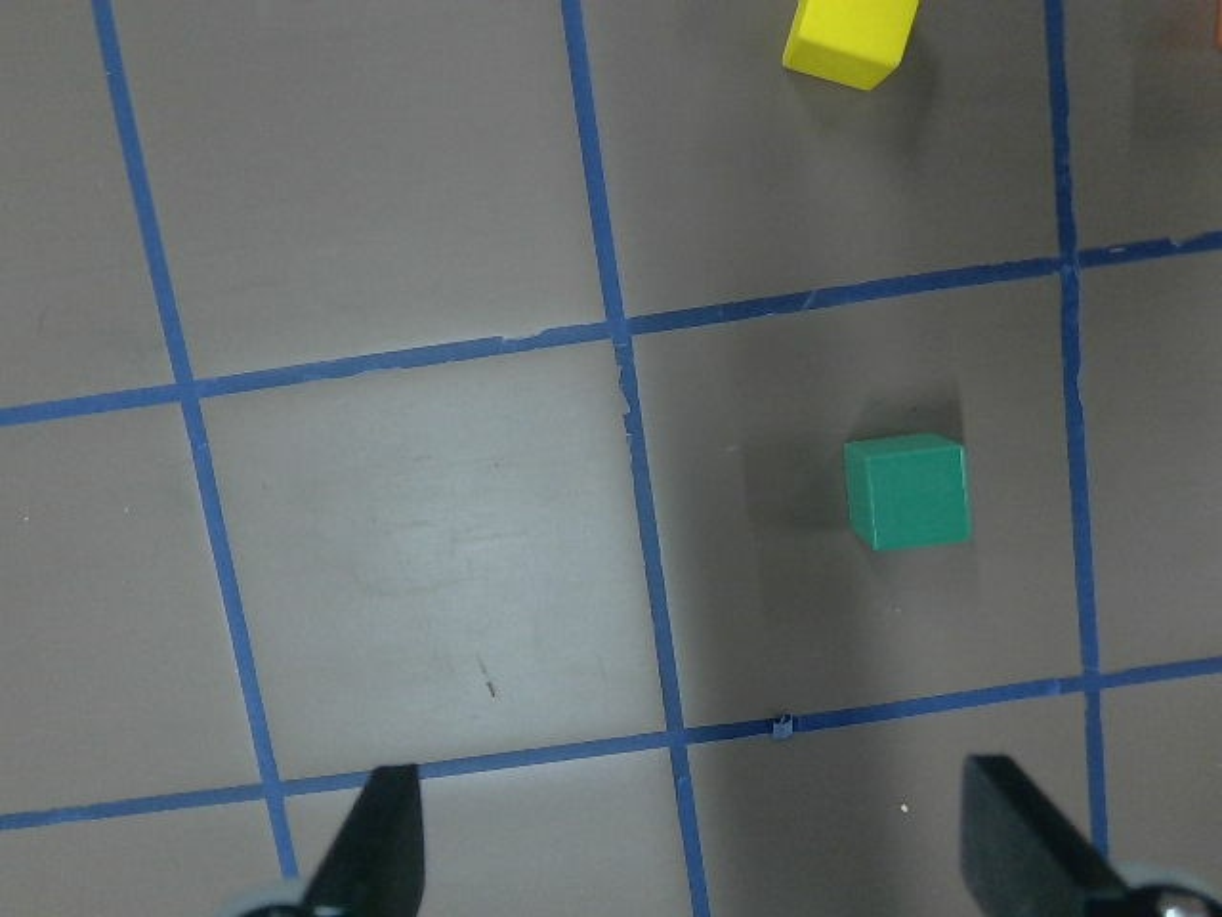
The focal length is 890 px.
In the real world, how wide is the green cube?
2.4 inches
